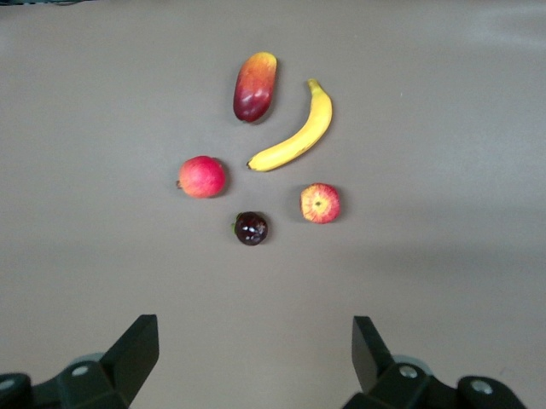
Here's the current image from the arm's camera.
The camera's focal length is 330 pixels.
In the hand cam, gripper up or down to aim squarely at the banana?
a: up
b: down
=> a
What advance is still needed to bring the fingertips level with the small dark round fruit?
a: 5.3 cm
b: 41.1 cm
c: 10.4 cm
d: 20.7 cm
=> b
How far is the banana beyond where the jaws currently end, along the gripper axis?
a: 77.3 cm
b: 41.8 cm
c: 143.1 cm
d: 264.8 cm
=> b
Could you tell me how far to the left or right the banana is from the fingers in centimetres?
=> 1.3 cm right
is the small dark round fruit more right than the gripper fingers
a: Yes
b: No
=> b
